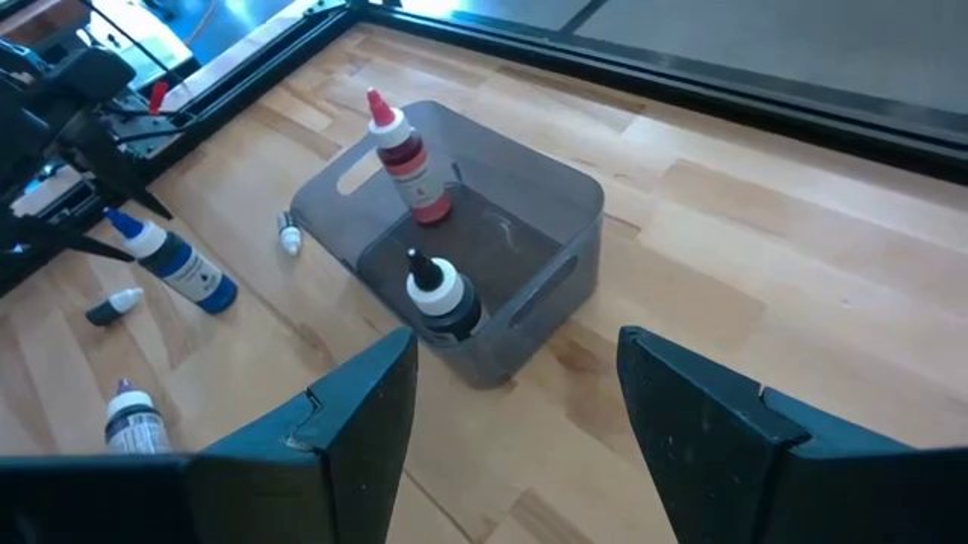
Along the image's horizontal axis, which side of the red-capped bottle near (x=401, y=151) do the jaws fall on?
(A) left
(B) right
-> (B) right
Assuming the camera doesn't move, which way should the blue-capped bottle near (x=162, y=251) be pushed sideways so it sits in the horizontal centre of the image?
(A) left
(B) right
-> (B) right
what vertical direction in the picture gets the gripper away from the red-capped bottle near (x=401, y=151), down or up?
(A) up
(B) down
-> (B) down
